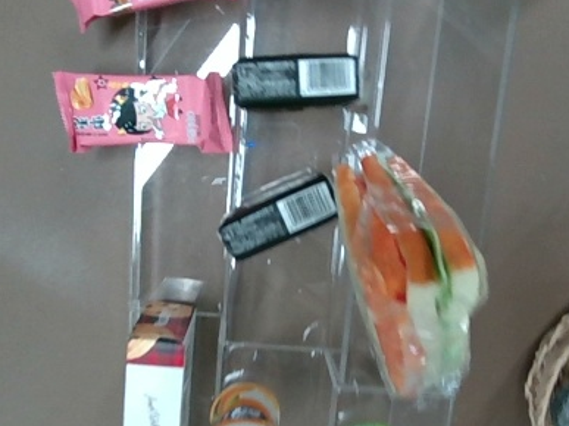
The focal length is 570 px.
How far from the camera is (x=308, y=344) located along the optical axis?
50.2 cm

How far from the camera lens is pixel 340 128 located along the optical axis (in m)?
0.478

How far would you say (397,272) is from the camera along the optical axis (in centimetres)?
24.9

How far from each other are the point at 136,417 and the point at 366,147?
0.800 feet

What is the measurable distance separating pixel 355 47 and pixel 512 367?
12.66 inches

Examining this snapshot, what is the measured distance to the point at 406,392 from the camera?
31.0 centimetres

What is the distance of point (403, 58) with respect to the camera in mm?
473

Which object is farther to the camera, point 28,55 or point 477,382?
point 477,382

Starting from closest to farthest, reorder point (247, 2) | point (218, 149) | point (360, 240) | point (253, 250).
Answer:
point (360, 240), point (253, 250), point (218, 149), point (247, 2)

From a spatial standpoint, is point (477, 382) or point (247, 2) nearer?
point (247, 2)

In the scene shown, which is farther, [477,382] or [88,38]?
[477,382]

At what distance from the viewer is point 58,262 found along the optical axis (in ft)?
1.614

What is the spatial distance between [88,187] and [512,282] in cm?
37.9

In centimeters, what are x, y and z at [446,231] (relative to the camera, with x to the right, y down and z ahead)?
(7.0, 0.8, 24.4)

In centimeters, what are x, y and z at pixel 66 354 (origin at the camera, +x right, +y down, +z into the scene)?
(-19.4, 12.7, 50.2)

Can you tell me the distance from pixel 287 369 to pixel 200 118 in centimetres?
23.6

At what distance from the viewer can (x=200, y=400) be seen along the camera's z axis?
1.637ft

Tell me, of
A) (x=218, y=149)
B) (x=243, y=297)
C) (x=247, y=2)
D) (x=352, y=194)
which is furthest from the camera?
(x=243, y=297)

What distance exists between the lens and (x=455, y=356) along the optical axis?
29.0cm

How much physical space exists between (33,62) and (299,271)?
274 millimetres

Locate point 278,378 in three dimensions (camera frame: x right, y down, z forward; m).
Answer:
(-0.005, 0.151, 0.505)

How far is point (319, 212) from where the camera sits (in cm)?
34.4

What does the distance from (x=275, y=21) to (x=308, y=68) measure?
0.496 feet
